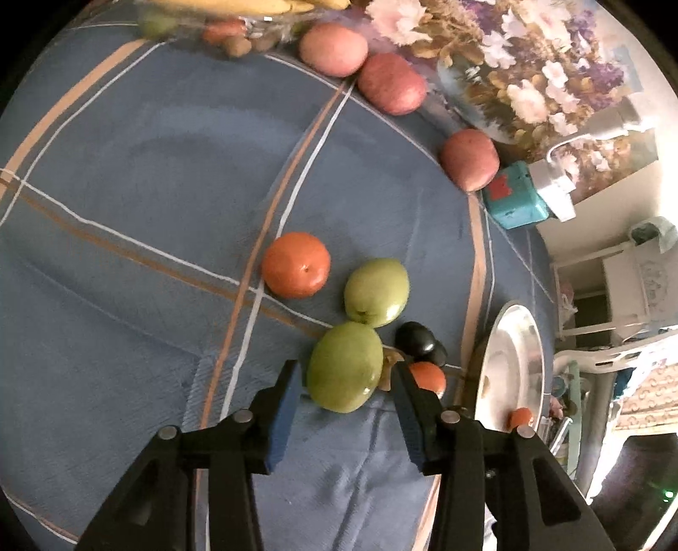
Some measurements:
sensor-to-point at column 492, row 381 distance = 26.3 centimetres
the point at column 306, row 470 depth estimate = 13.4 centimetres
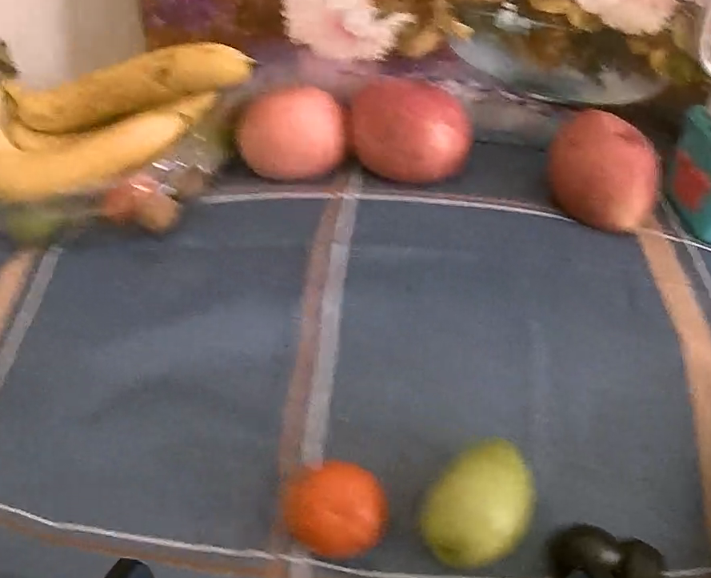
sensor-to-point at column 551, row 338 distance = 23.7 centimetres
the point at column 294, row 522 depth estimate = 16.3 centimetres
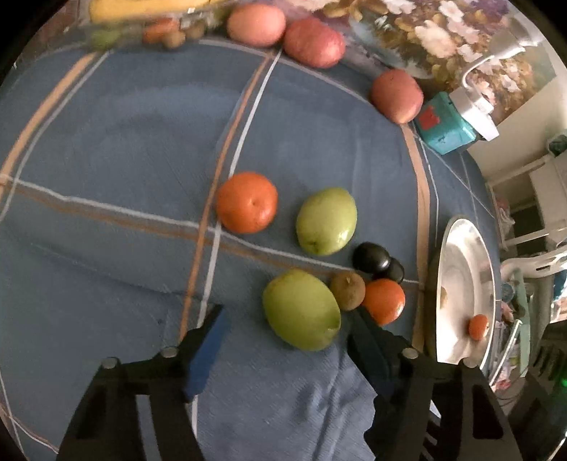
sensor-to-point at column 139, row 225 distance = 11.5 centimetres
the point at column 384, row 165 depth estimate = 21.1 centimetres
